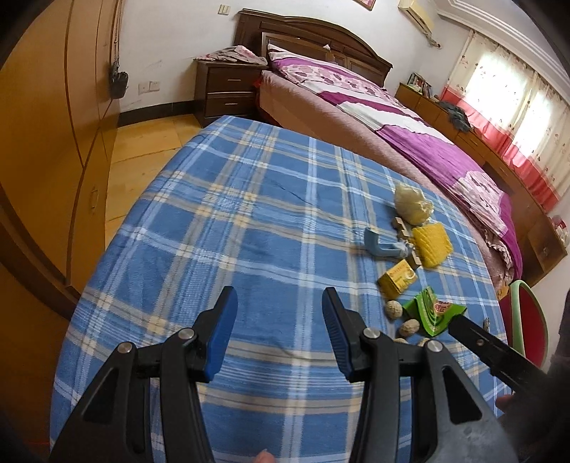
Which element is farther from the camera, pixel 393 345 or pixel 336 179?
pixel 336 179

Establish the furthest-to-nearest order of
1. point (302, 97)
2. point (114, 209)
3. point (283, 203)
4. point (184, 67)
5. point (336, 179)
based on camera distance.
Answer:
1. point (184, 67)
2. point (302, 97)
3. point (114, 209)
4. point (336, 179)
5. point (283, 203)

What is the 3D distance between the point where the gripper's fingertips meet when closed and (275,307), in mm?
38

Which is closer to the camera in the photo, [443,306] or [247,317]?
[247,317]

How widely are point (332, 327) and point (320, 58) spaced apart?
231.6 centimetres

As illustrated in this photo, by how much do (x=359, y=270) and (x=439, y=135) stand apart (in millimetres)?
2198

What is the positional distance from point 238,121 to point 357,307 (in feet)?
1.142

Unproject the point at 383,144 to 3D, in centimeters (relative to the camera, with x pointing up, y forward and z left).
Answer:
(39.9, 82.2, -43.8)

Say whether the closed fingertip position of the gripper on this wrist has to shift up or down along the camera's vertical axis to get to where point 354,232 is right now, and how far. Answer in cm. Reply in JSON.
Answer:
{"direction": "up", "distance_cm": 3.9}

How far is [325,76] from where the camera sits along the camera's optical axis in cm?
137.6

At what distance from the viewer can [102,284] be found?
126mm

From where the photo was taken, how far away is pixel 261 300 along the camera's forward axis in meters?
0.162

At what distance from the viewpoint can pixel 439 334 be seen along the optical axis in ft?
0.570

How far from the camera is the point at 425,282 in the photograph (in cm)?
22.0

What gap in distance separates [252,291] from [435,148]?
140.6 centimetres

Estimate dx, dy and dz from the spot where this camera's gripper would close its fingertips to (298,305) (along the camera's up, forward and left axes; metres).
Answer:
(-0.021, 0.037, -0.013)

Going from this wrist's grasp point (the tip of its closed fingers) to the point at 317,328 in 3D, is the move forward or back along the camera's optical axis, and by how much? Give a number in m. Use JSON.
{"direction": "forward", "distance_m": 0.028}

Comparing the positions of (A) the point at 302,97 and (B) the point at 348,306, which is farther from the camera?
(A) the point at 302,97

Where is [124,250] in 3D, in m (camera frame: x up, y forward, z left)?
(-0.012, 0.149, 0.133)

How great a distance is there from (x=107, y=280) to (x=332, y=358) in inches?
7.32

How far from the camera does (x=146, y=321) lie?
0.126 m

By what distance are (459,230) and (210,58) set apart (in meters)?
1.687

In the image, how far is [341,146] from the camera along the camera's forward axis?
3.166ft

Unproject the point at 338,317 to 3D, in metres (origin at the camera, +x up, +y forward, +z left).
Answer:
(-0.036, 0.091, -0.025)

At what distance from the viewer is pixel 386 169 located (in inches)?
15.10

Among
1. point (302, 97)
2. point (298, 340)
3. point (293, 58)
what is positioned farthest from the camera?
point (293, 58)

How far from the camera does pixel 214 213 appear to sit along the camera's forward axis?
0.204 m
